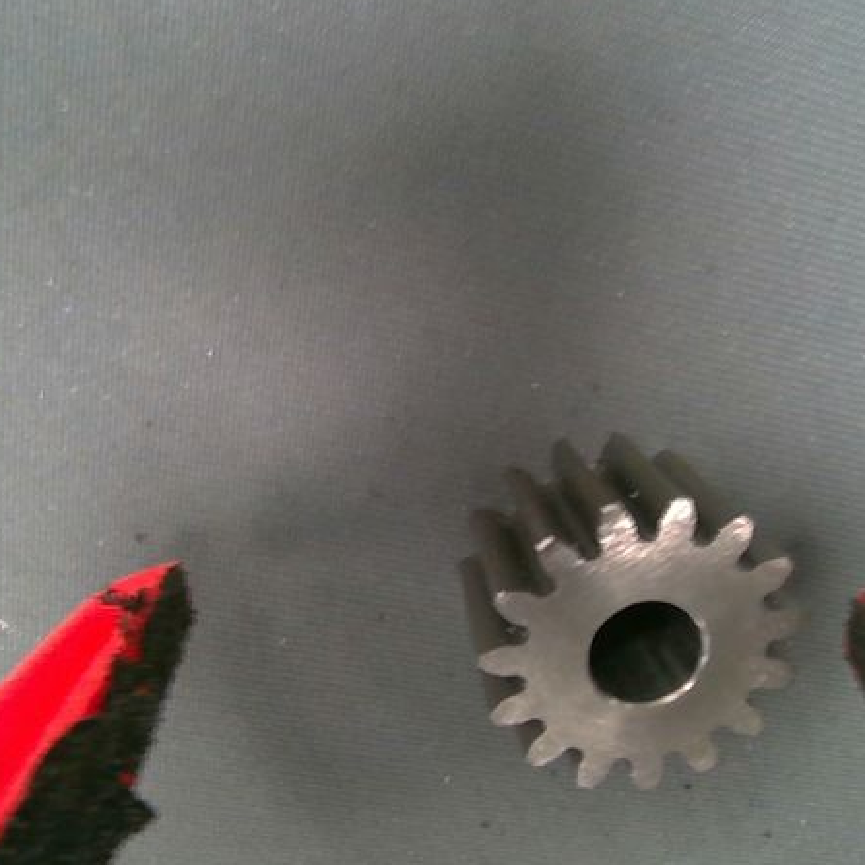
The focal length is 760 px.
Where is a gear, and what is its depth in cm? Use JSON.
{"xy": [629, 563], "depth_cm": 9.3}
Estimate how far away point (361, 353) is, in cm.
10.8
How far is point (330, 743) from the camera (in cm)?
12.6
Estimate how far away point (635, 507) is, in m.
0.103
